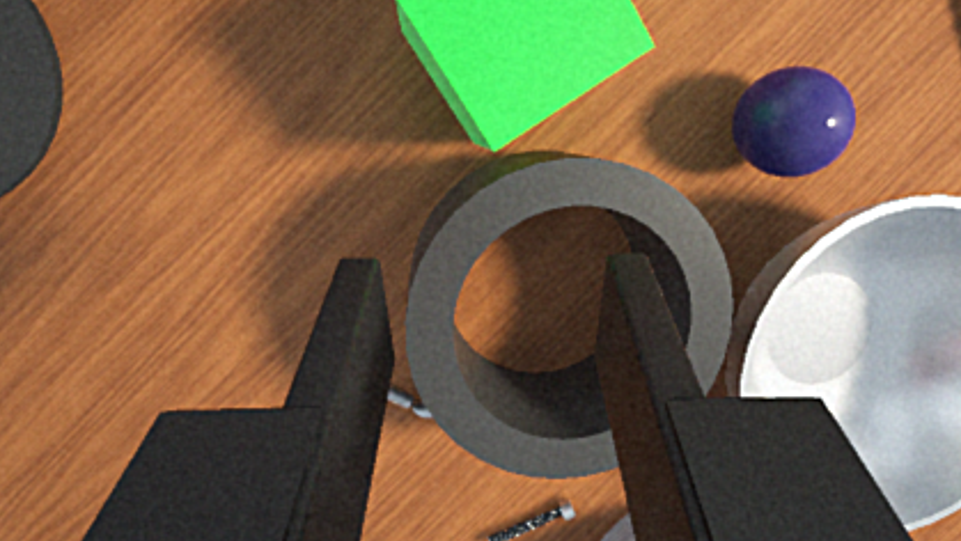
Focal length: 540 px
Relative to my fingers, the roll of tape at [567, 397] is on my right.
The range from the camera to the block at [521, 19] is 14 centimetres.
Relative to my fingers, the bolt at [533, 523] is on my right.
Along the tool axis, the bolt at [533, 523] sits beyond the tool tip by 6 centimetres.
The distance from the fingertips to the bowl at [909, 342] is 23 centimetres.
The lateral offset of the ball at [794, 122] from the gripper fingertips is 10 centimetres right.
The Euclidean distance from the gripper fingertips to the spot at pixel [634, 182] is 9 centimetres.
